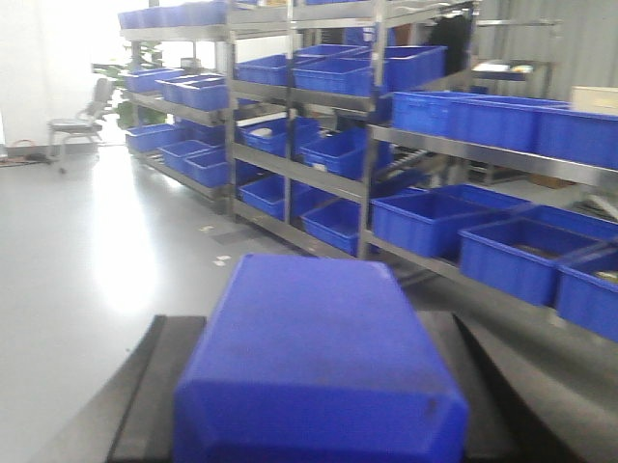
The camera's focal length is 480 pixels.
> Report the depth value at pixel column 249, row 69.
2.93 metres.
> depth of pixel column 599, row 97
1.53 metres.
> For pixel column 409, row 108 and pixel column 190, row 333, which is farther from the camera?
Pixel column 409, row 108.
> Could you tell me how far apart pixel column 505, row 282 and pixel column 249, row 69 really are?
2.00 metres.
